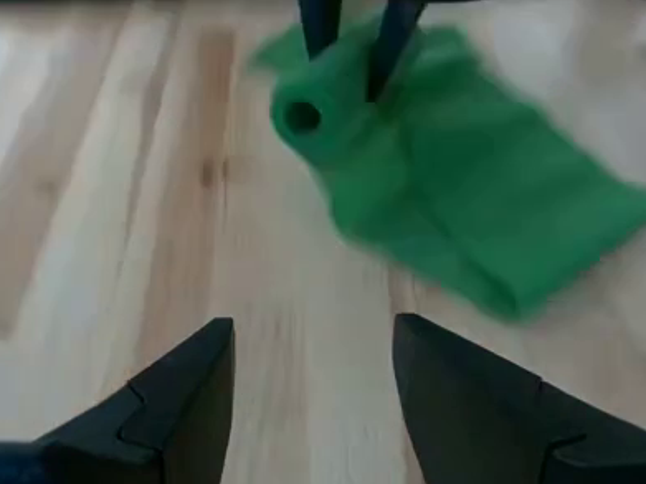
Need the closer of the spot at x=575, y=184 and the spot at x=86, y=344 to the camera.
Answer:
spot at x=86, y=344
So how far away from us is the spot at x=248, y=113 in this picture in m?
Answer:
0.331
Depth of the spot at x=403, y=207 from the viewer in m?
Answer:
0.276
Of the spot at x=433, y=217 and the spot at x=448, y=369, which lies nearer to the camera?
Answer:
spot at x=448, y=369
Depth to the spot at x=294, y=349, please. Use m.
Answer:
0.225
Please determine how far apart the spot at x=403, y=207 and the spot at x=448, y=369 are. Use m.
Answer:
0.199
